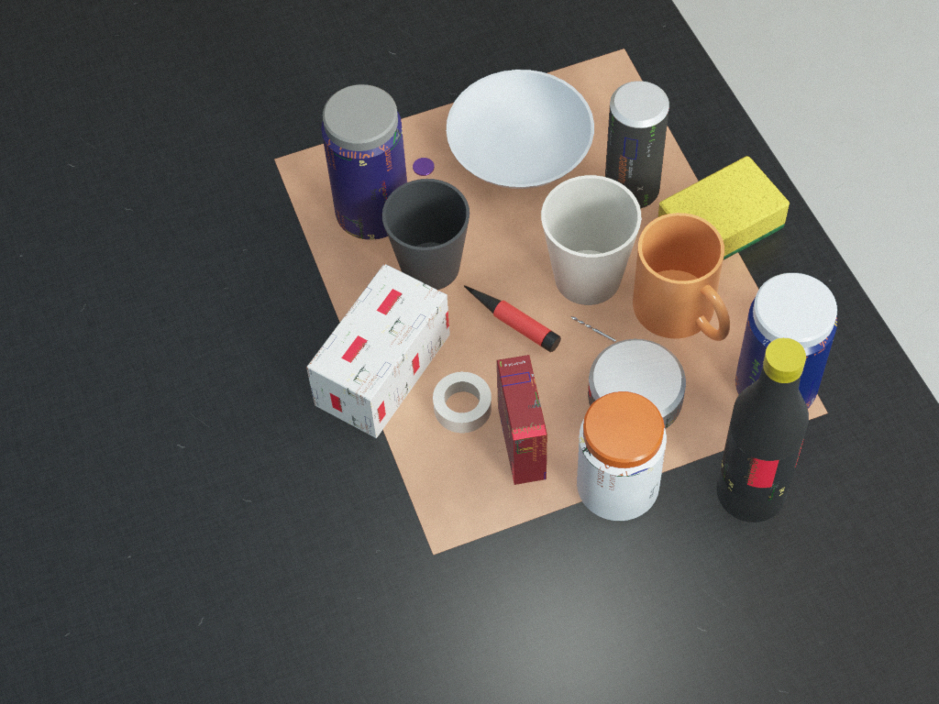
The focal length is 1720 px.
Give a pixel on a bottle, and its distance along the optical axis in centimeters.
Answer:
(765, 436), 134.7 centimeters

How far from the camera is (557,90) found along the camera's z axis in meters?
1.682

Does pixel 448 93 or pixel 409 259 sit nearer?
pixel 409 259

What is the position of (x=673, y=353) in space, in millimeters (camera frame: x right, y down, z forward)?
(185, 1, 1559)

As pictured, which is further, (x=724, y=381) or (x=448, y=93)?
(x=448, y=93)

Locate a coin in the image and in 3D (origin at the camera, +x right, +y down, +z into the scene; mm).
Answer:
[423, 166], at (-45, -180, 1673)

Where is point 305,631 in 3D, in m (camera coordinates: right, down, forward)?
(-0.136, 0.233, 1.433)

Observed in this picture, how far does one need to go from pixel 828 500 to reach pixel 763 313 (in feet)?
0.601

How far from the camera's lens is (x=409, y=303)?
151.2cm

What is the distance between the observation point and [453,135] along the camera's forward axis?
1.656 m

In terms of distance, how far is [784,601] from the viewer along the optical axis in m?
1.434

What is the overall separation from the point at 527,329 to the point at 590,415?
0.178 metres

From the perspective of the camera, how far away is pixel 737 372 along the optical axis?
151.8 cm

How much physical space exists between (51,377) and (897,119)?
4.724 feet

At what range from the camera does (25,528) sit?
1489 millimetres

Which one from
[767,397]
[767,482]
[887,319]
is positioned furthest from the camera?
[887,319]

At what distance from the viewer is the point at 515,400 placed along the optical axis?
1442 mm

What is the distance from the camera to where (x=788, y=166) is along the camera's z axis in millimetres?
2489

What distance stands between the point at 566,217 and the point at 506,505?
0.275 m
